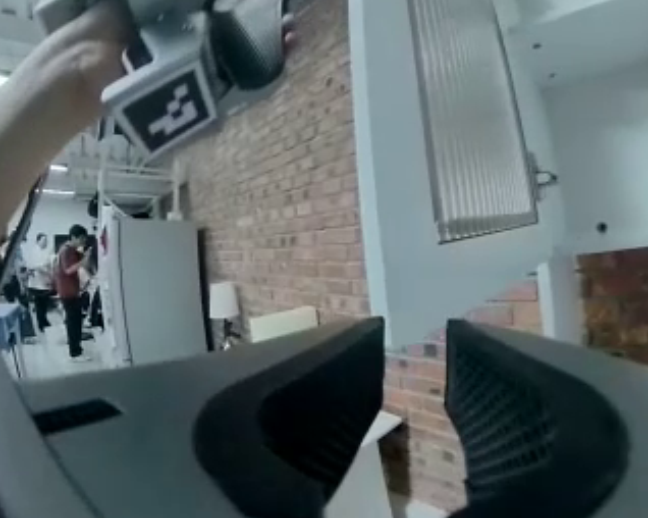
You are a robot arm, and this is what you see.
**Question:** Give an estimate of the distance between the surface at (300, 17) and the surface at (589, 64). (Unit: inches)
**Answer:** Looks like 52.6 in.

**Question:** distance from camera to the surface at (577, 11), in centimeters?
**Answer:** It's roughly 21.2 cm from the lens.

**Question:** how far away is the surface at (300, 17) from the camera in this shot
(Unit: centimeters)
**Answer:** It's 120.3 cm away.

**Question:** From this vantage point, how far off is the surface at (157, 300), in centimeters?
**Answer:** It's about 198.2 cm away.

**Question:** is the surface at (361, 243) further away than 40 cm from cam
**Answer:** yes

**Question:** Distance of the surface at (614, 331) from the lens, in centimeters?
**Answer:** Maybe 47.3 cm.

